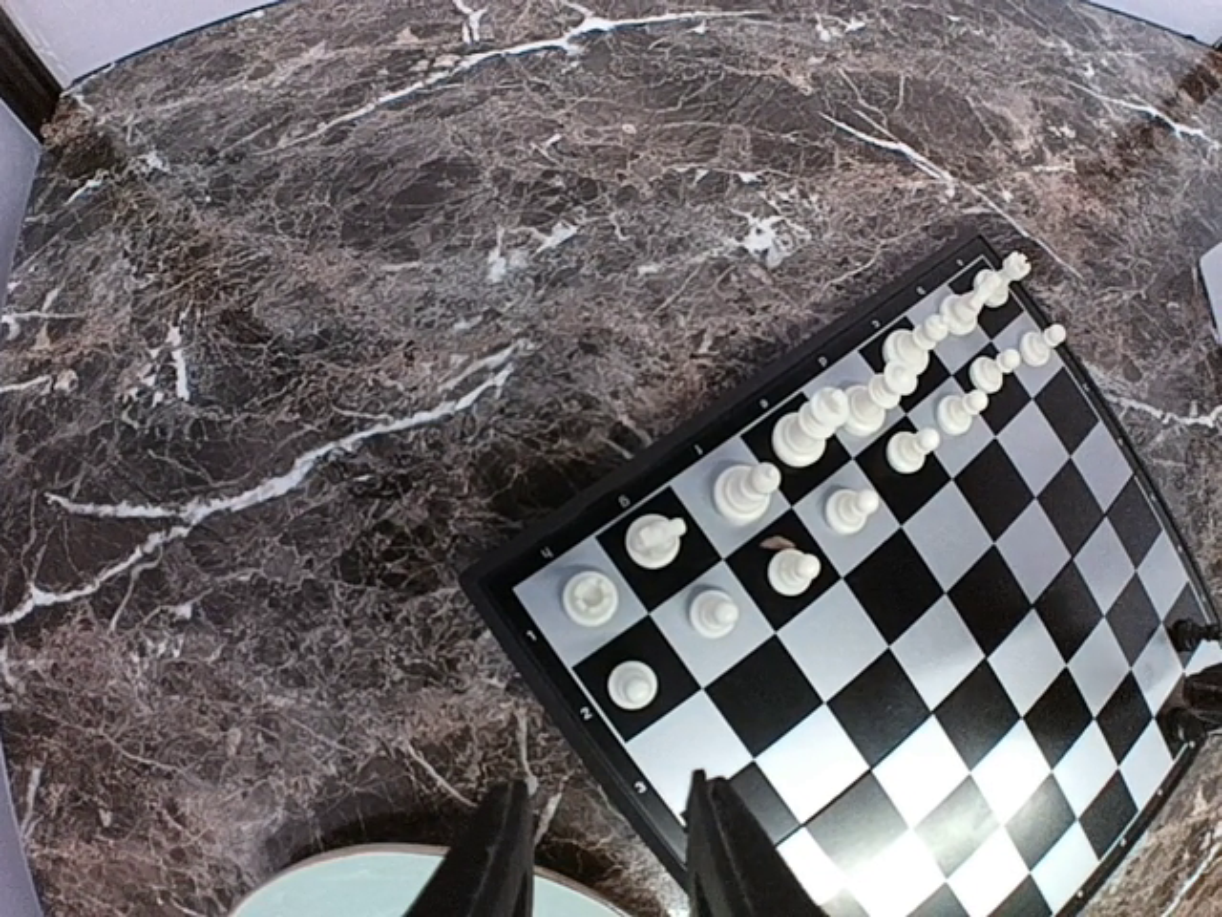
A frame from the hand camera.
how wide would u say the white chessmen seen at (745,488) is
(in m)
I'd say 0.020 metres.
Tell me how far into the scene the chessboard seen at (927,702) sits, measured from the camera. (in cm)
Approximately 20.9 centimetres.
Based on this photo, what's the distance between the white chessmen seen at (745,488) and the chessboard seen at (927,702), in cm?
Roughly 10.7 centimetres.
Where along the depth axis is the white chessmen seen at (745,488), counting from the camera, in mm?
221 millimetres or so.
